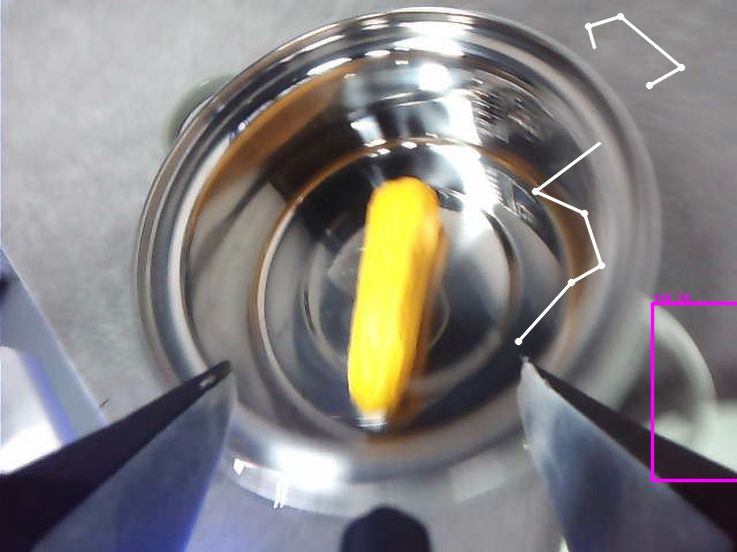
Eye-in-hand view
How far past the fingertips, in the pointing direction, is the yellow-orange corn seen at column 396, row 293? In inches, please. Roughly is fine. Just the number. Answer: 5
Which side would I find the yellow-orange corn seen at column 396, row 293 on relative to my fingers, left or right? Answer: right
